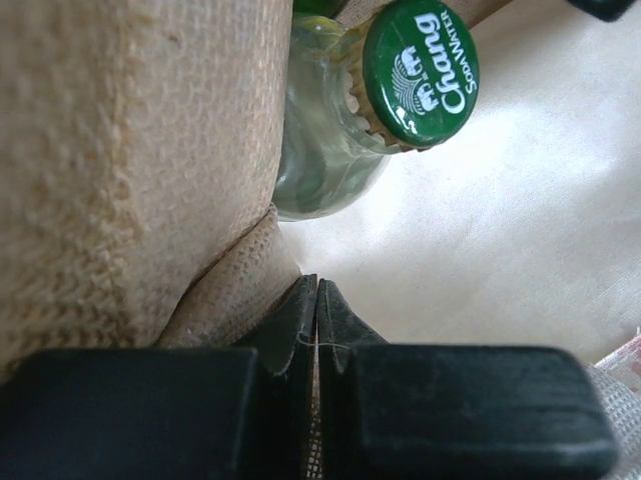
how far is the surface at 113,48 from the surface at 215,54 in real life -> About 2.0cm.
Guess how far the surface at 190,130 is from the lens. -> About 6.4cm.
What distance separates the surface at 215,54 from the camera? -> About 6.3cm.
